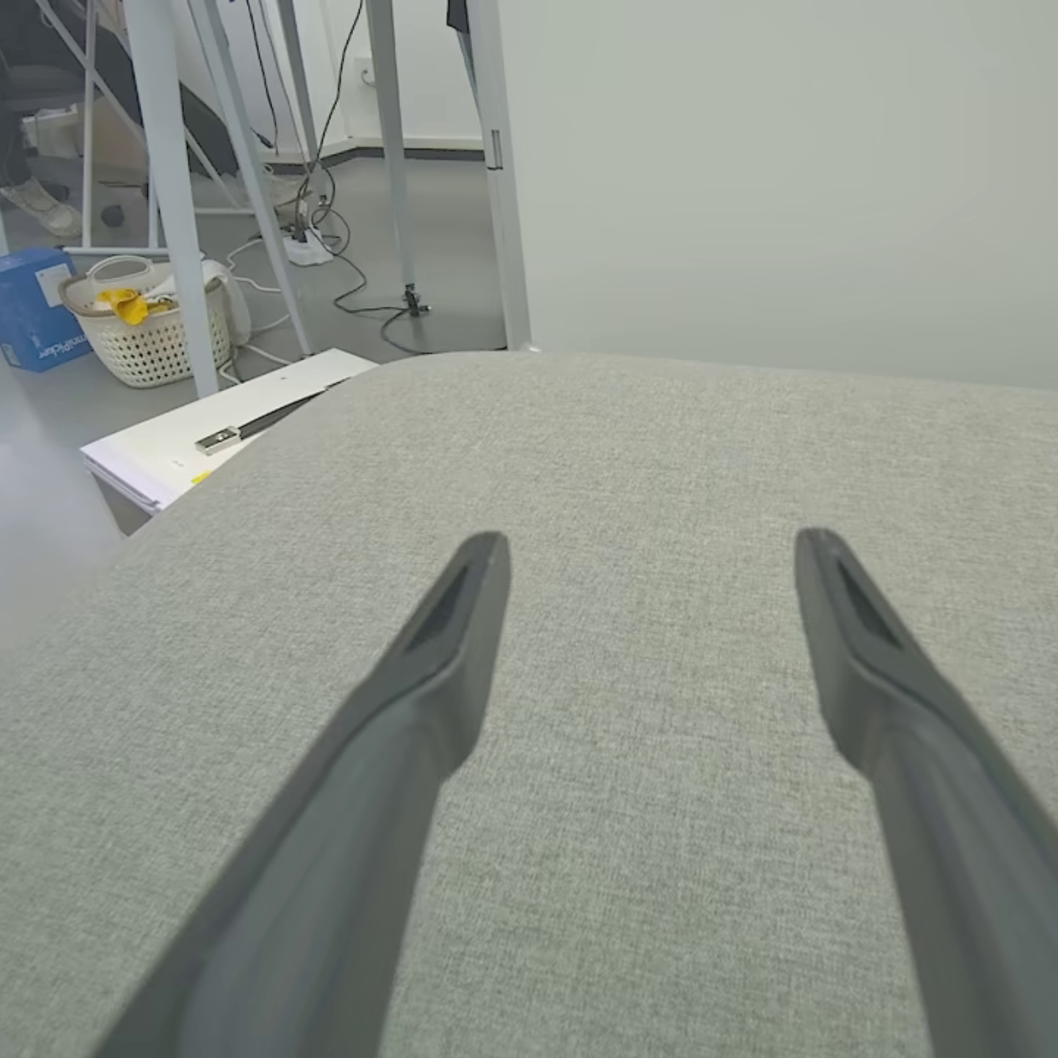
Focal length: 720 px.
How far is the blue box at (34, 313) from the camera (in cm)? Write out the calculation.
True size ≈ 19.4 cm
Edge pixels: (14, 252), (52, 367)
Size in pixels = √((52 - 14)² + (367 - 252)²) = 121 px
Depth = focal length × true size / size in pixels = 720 × 19.4 / 121 = 115.4 cm
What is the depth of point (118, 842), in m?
0.190
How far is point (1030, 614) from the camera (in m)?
0.240
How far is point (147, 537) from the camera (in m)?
0.312
